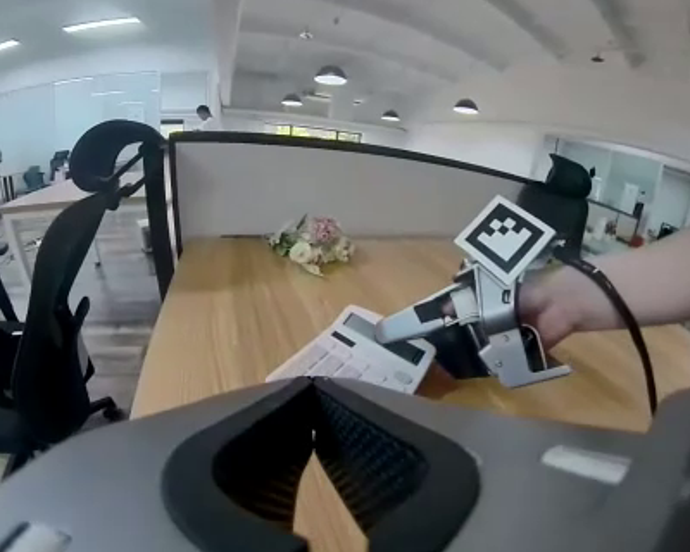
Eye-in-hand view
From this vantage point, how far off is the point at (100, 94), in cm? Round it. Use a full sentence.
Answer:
The camera depth at the point at (100, 94) is 279cm.
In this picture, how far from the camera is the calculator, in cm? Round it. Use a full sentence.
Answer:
The depth of the calculator is 29cm.
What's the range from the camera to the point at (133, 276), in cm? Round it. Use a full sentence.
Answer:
Measured from the camera, the point at (133, 276) is 162cm away.
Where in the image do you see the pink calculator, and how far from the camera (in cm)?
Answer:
I don't see the pink calculator anywhere in the frame.
